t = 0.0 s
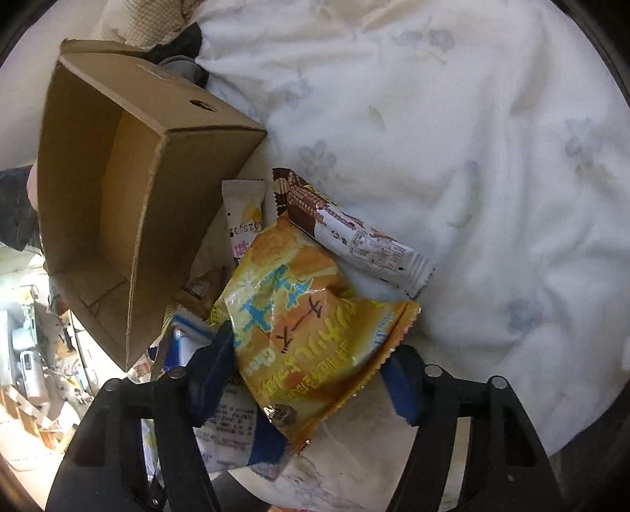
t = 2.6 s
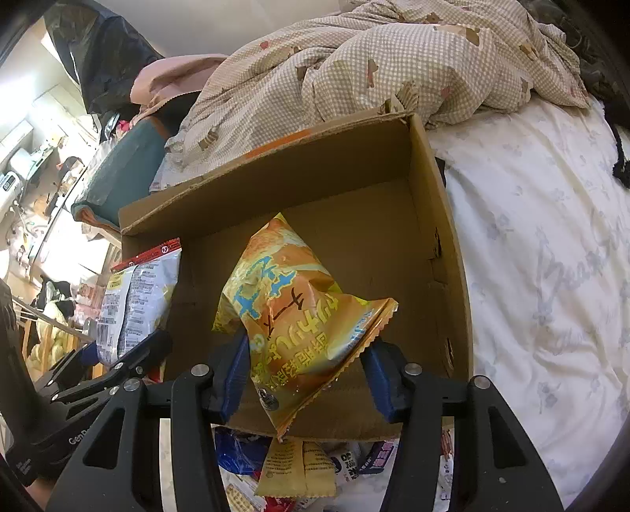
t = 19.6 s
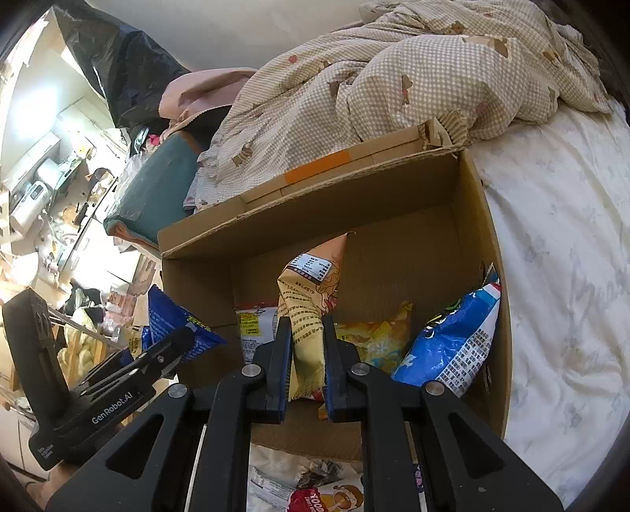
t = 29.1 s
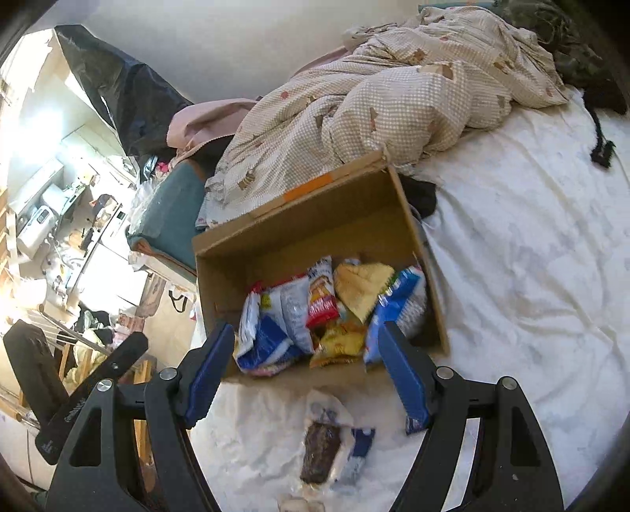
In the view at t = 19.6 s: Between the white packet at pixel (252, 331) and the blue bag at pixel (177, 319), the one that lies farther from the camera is the white packet.
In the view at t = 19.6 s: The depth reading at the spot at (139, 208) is 473 mm.
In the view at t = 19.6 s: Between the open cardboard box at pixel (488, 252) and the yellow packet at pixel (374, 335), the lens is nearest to the open cardboard box.
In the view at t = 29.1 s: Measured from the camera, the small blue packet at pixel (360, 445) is 214 mm away.
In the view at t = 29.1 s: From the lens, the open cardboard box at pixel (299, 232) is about 325 mm away.
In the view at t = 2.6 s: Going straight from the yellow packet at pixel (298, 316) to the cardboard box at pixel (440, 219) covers 91 mm.
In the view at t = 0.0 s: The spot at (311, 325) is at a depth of 87 mm.
